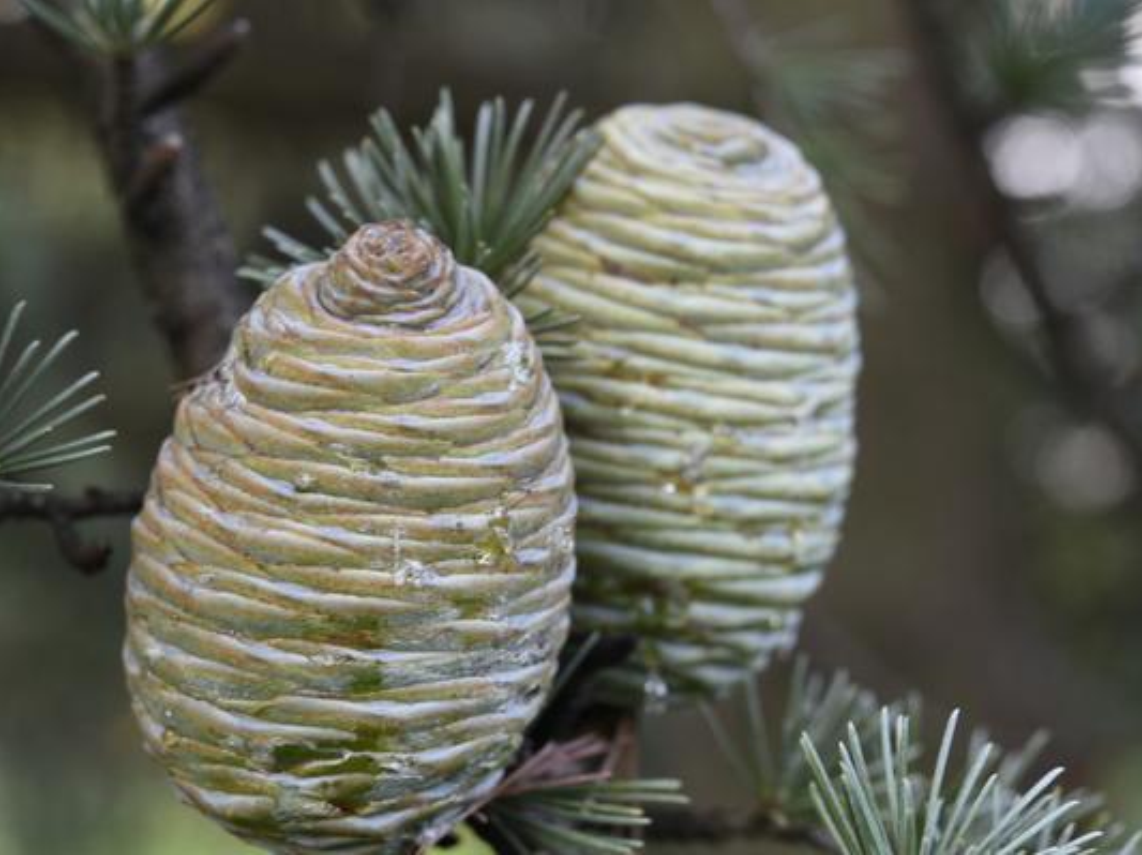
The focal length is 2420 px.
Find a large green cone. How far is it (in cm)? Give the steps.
Location: (701, 388)
Endpoints: (693, 106), (710, 688)
Span in pixels = √((710 − 693)² + (688 − 106)²) = 582 px
Physical span ≈ 8.7 cm
Distance = focal length × physical span ÷ span in pixels = 2420 × 8.7 ÷ 582 = 36.2 cm
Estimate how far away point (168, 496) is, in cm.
32.3
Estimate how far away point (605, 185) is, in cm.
36.4
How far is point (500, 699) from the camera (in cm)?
32.2
